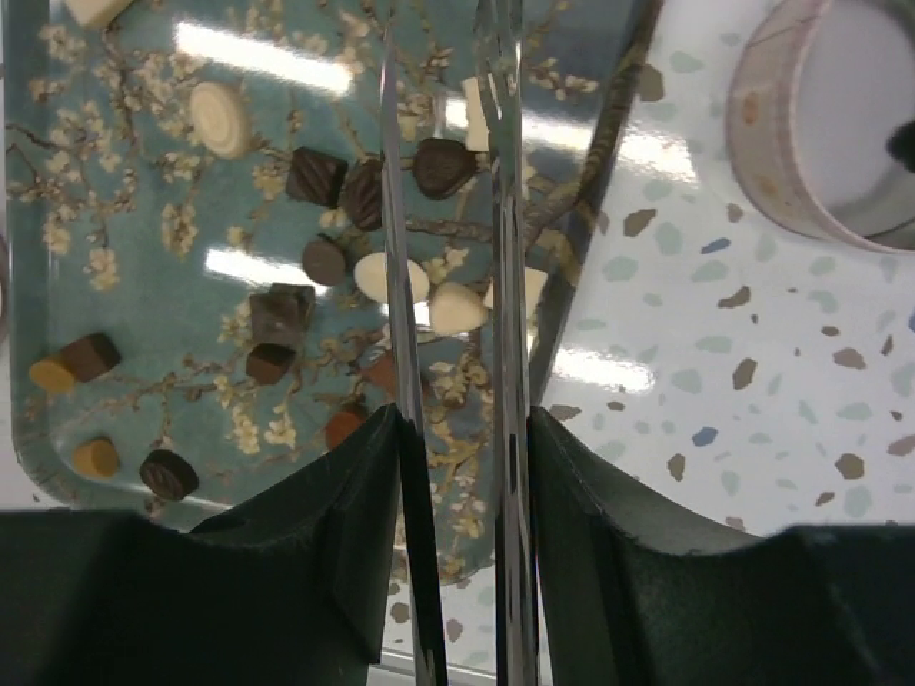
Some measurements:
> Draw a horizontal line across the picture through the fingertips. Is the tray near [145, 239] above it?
yes
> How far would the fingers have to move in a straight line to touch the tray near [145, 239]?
26 cm
